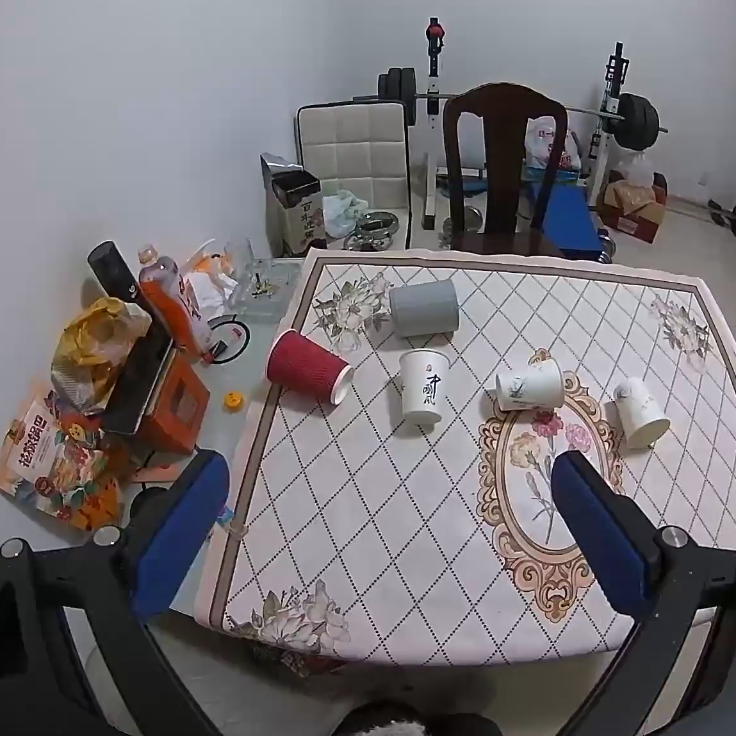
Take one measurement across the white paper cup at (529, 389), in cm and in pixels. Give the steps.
Physical size ≈ 6.0 cm
Edges: (528, 365), (531, 408)
Size in pixels = √((531 - 528)² + (408 - 365)²) = 43 px
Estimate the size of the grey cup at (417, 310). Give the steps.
Physical size ≈ 10.4 cm
Edges: (391, 314), (458, 304)
Size in pixels = √((458 - 391)² + (314 - 304)²) = 68 px
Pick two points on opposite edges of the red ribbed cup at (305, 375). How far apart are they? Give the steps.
Physical size ≈ 7.3 cm
Edges: (296, 391), (322, 347)
Size in pixels = √((322 - 296)² + (391 - 347)²) = 51 px
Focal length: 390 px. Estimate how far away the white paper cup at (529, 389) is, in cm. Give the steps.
Distance = focal length × physical size / size in pixels = 390 × 6.0 / 43 = 54.4 cm
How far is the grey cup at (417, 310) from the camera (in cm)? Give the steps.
Distance = focal length × physical size / size in pixels = 390 × 10.4 / 68 = 59.6 cm
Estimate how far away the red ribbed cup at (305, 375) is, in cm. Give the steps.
Distance = focal length × physical size / size in pixels = 390 × 7.3 / 51 = 55.8 cm
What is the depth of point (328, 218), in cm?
126.5
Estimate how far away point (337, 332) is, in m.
0.669
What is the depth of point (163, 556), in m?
0.072
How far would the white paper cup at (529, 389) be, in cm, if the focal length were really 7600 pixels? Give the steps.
Distance = focal length × physical size / size in pixels = 7600 × 6.0 / 43 = 1060.5 cm
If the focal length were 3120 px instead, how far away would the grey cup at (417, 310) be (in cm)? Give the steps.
Distance = focal length × physical size / size in pixels = 3120 × 10.4 / 68 = 477.2 cm
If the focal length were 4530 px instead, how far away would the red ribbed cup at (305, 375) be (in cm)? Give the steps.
Distance = focal length × physical size / size in pixels = 4530 × 7.3 / 51 = 648.4 cm
